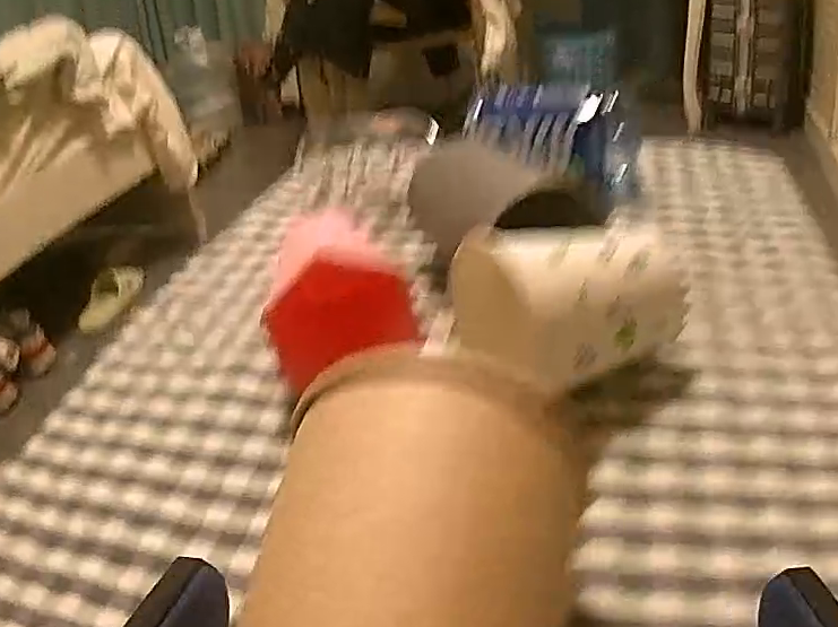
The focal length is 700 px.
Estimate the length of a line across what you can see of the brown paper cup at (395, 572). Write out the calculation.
True size ~ 6.9 cm
Endpoints: (260, 553), (571, 598)
Size in the image = sqrt((571 - 260)**2 + (598 - 553)**2) = 314 px
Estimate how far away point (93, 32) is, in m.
2.73
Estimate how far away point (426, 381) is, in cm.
15.8
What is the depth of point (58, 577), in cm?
21.9
